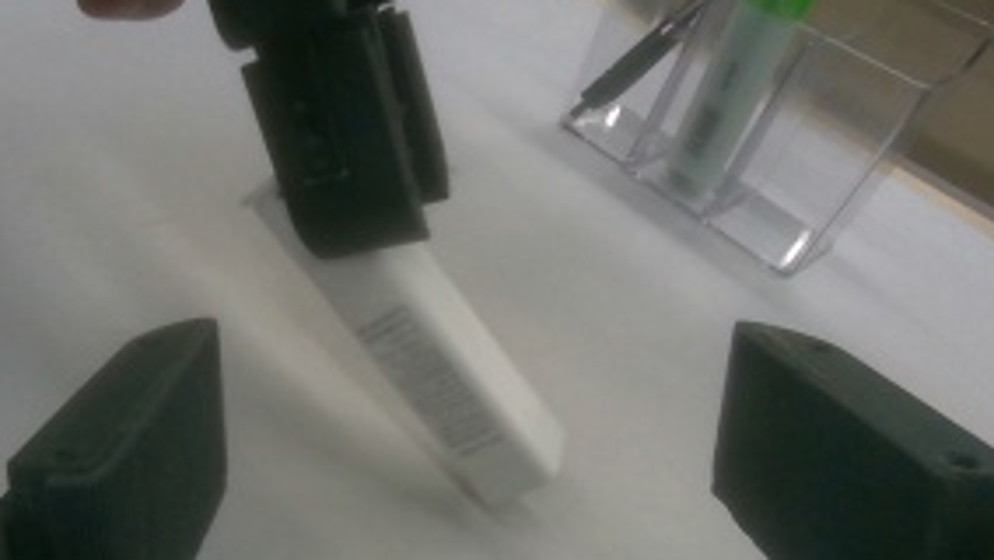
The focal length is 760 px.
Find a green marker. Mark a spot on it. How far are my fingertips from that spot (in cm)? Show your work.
Where the fingertips would meet: at (461, 359), depth ≈ 11.2 cm
Green marker: at (719, 103), depth ≈ 30.2 cm
Forward = object depth - fingertip depth = 30.2 - 11.2 = 19.0 cm
Right of the fingertips ≈ 11.8 cm
Down from the fingertips ≈ -9.1 cm
Straight-line distance = √(forward² + right² + down²) = √(19.0² + 11.8² + (-9.1)²) = 24.1 cm
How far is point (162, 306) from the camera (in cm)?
21.0
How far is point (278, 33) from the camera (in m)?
0.114
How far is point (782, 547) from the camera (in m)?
0.088
